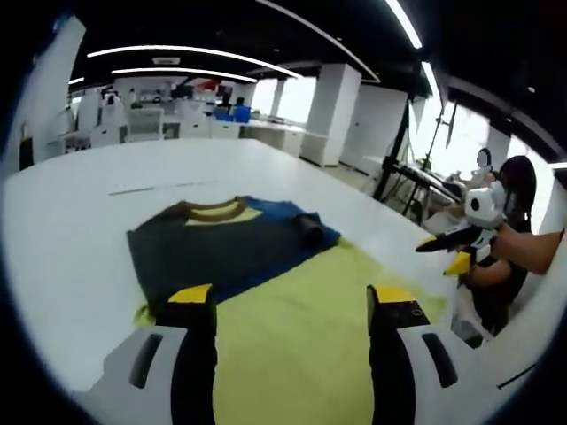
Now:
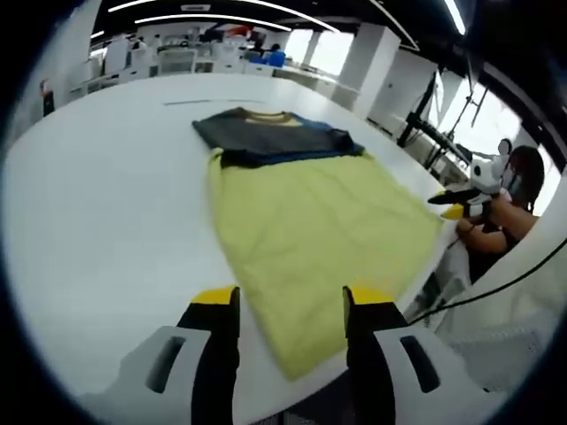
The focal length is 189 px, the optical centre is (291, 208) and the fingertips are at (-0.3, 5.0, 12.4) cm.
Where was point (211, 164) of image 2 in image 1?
[139, 321]
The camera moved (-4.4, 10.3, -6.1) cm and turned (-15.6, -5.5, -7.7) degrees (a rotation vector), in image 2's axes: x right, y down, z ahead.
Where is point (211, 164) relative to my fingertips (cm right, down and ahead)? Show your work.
Same point in image 1: (139, 321)
Lens distortion: too large to triangulate
Depth ≈ 20.6 cm
Right of the camera ≈ -9.5 cm
Down from the camera ≈ -5.3 cm
Offset = (right, down, depth) − fingertips = (-9.5, -5.3, 20.6) − (-0.3, 5.0, 12.4) = (-9.2, -10.3, 8.2) cm
Is that point where the fingertips would close? no
